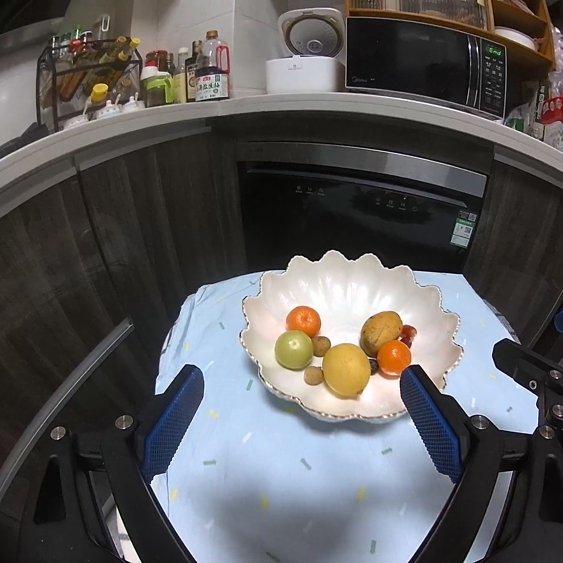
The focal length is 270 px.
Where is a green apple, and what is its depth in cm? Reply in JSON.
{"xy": [293, 350], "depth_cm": 30.8}
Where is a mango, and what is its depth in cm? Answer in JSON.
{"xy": [381, 328], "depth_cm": 34.0}
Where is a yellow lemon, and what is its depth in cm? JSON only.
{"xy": [345, 369], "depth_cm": 27.4}
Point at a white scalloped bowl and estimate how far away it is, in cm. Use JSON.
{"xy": [344, 282], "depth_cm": 42.8}
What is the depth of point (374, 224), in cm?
57.9
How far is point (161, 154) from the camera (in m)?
0.43
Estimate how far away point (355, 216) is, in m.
0.59
